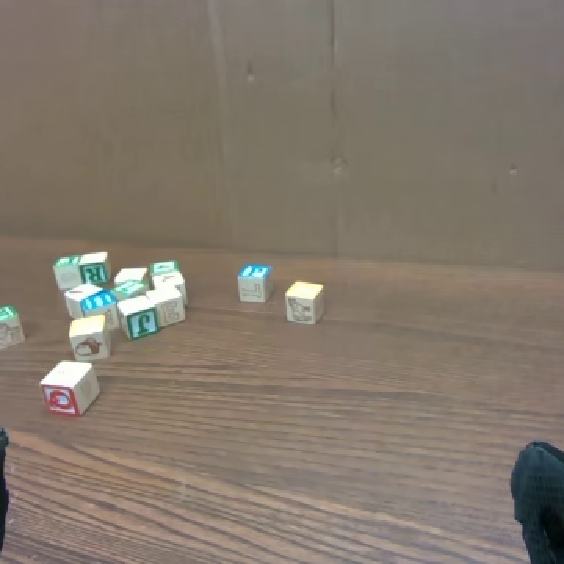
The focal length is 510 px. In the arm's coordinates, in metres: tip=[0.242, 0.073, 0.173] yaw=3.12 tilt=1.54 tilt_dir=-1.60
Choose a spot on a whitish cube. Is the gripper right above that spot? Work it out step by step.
Whitish cube: pixel (90, 331)
Where the gripper would land: below the picture
Gap right in the picture ≈ -0.176 m
Gap up in the picture ≈ 0.323 m
Picture right, in the arm's axes = (cos(yaw), sin(yaw)) = (cos(3.12), sin(3.12)) = (-1.000, 0.022)
Picture up, in the arm's axes = (-sin(yaw), cos(yaw)) = (-0.022, -1.000)
Move = gap right × picture right + gap up × picture up = -0.176 × (-1.000, 0.022) + 0.323 × (-0.022, -1.000) = (0.169, -0.327) m
Target = tip + move = (0.242, 0.073) + (0.169, -0.327) = (0.411, -0.254) m
Distance to move = √(0.169² + (-0.327)²) = 0.368 m
Lined up (within 0.02 m)? 0.368 ≥ 0.02, so no
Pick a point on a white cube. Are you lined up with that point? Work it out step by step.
White cube: pixel (304, 295)
Where the gripper would land: below the picture
Gap right in the picture ≈ 0.021 m
Gap up in the picture ≈ 0.367 m
Picture right, in the arm's axes = (cos(yaw), sin(yaw)) = (cos(3.12), sin(3.12)) = (-1.000, 0.022)
Picture up, in the arm's axes = (-sin(yaw), cos(yaw)) = (-0.022, -1.000)
Move = gap right × picture right + gap up × picture up = 0.021 × (-1.000, 0.022) + 0.367 × (-0.022, -1.000) = (-0.029, -0.367) m
Target = tip + move = (0.242, 0.073) + (-0.029, -0.367) = (0.213, -0.294) m
Distance to move = √((-0.029)² + (-0.367)²) = 0.368 m
Lined up (within 0.02 m)? 0.368 ≥ 0.02, so no
